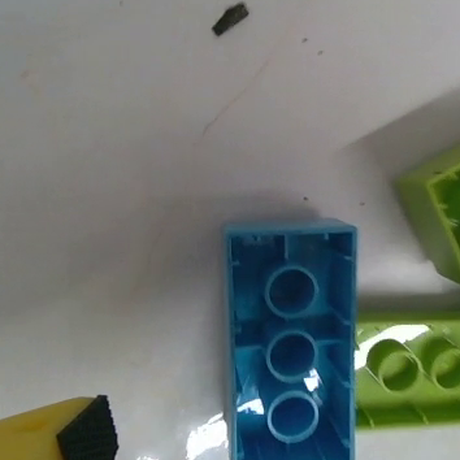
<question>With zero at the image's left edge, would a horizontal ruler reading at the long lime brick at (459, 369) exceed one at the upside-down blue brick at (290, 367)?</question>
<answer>yes</answer>
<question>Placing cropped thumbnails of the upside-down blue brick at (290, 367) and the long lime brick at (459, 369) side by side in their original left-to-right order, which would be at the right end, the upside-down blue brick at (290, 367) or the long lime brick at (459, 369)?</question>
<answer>the long lime brick</answer>
